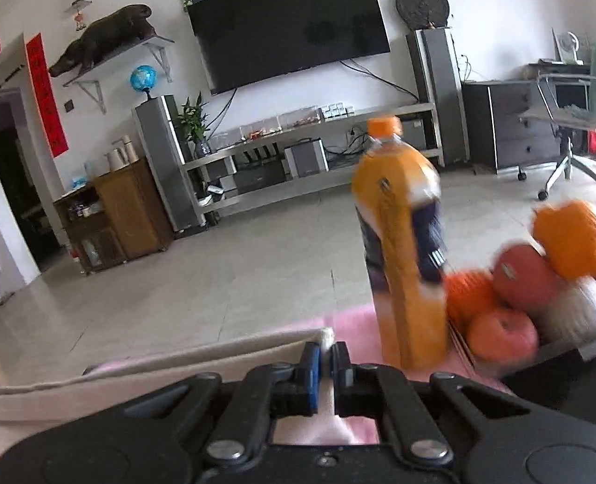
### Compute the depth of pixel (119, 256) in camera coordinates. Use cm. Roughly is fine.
225

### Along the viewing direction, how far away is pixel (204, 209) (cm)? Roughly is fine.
226

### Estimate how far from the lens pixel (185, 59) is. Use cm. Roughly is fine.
203

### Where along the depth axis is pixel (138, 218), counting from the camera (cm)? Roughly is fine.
213

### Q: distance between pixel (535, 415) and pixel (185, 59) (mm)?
2497

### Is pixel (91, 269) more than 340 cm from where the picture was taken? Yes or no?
no

